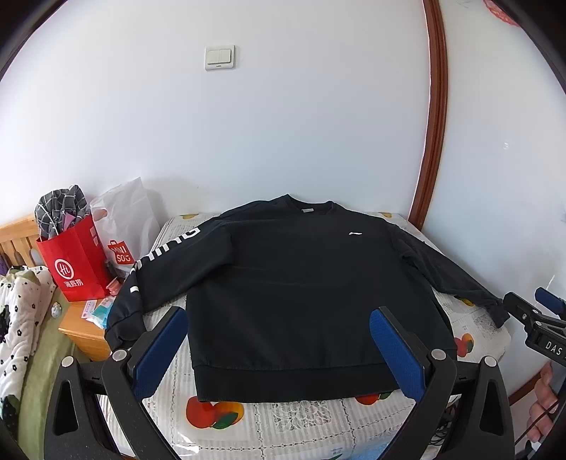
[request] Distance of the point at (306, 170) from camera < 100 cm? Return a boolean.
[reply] true
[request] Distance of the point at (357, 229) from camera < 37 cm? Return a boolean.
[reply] false
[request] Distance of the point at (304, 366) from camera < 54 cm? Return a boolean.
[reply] true
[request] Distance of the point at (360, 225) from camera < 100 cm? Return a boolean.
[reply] true
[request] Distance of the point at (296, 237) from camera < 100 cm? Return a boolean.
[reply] true
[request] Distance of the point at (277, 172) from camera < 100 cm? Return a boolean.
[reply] true
